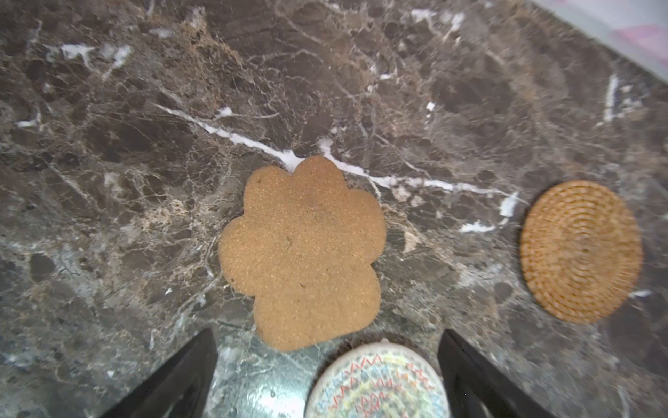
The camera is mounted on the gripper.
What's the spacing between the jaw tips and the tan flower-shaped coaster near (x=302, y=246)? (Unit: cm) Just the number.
7.6
